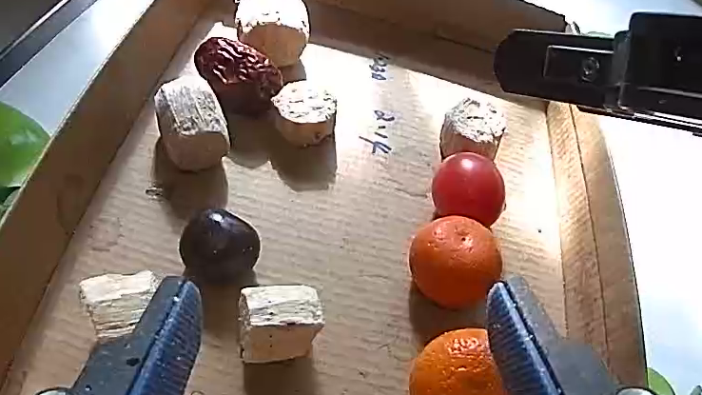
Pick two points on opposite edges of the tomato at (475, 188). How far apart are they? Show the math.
Actual size ≈ 2.9 cm
Edge pixels: (433, 180), (504, 194)
Size in pixels = √((504 − 433)² + (194 − 180)²) = 72 px
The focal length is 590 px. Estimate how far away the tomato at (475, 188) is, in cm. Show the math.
Depth = focal length × actual size / size in pixels = 590 × 2.9 / 72 = 23.8 cm
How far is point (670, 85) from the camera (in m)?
0.086
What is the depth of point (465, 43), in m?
0.325
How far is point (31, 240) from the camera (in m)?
0.170
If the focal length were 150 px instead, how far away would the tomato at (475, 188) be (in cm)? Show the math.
Depth = focal length × actual size / size in pixels = 150 × 2.9 / 72 = 6.0 cm
